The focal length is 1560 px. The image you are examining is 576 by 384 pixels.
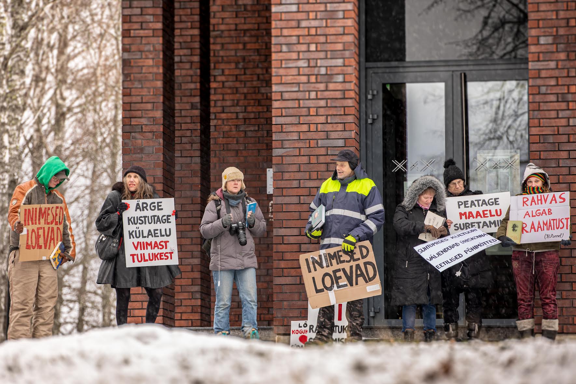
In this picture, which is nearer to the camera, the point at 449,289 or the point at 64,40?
the point at 449,289

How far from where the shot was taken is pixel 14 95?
149 ft

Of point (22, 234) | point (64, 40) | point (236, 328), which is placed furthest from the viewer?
point (64, 40)

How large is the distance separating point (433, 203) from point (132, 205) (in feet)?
10.6

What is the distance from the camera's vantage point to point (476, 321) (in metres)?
16.3

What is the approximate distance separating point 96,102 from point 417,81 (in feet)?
101

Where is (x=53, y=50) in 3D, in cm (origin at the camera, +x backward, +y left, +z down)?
(-4816, 724, -437)

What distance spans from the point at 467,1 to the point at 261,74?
168 inches

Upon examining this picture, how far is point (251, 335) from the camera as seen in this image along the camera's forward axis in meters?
15.2

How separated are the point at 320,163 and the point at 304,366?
1057 cm

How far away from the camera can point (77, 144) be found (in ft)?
159

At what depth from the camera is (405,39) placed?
65.0 feet

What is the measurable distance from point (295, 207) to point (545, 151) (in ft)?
9.49

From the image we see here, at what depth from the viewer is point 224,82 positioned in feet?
75.7

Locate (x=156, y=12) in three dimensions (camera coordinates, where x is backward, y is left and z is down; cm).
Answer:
(-2037, 172, -234)

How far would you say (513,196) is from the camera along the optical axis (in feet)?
59.5

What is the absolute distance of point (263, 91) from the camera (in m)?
23.1

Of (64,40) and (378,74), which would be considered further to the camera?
(64,40)

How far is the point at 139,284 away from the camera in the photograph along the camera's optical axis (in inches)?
642

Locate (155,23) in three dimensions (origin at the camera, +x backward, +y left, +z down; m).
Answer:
(-20.36, 1.74, -2.20)

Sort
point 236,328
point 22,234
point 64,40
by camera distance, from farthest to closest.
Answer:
point 64,40, point 236,328, point 22,234

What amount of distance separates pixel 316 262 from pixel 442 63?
15.6 feet

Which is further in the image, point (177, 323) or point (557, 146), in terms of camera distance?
point (177, 323)
